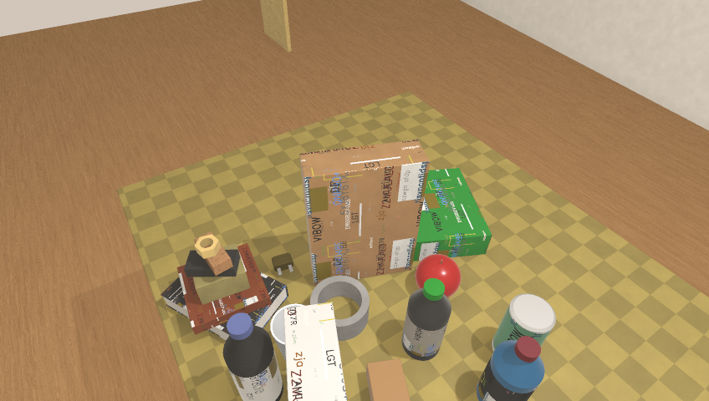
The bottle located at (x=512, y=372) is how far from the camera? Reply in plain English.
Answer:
Close to 55 centimeters.
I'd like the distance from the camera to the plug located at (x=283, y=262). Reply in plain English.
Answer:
80 centimeters from the camera.
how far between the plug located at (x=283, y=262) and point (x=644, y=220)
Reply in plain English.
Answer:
211 centimeters or so.
